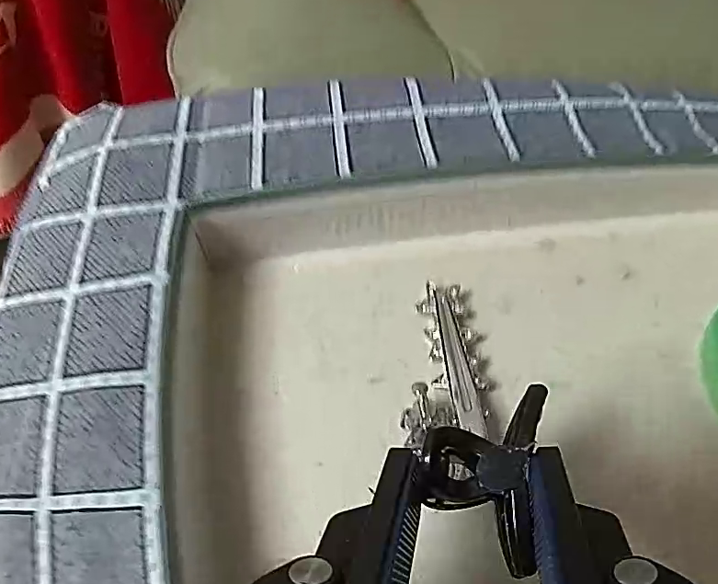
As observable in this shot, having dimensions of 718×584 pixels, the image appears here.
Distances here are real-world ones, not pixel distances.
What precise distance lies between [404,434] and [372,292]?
0.055m

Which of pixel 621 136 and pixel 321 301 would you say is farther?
pixel 621 136

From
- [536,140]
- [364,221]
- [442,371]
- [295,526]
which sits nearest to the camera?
[295,526]

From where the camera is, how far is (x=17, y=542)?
0.150 m

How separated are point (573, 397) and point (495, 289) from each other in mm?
49

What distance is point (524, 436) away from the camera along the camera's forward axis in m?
0.139

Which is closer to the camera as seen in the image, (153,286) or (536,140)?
(153,286)

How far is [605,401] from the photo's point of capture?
6.68 inches

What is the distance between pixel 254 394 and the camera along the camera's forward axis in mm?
181

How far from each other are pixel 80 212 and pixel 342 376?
5.87 inches

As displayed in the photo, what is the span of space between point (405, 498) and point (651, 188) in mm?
173

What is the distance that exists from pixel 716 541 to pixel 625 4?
0.618 meters

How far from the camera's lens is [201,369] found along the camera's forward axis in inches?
7.00

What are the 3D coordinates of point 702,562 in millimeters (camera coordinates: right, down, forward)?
(100, 82, 133)

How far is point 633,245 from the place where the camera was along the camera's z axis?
0.210m

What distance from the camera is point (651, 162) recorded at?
20.0cm

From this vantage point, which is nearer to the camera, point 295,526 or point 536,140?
point 295,526

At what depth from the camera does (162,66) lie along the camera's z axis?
0.617 m

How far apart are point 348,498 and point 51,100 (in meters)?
0.672

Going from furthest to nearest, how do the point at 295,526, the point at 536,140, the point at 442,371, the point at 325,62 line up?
the point at 325,62
the point at 536,140
the point at 442,371
the point at 295,526

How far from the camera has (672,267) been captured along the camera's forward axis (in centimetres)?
20.2

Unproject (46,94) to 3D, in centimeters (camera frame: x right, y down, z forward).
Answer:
(-40.3, -24.4, 60.6)

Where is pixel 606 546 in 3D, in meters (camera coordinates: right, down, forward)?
(0.040, 0.042, 0.081)
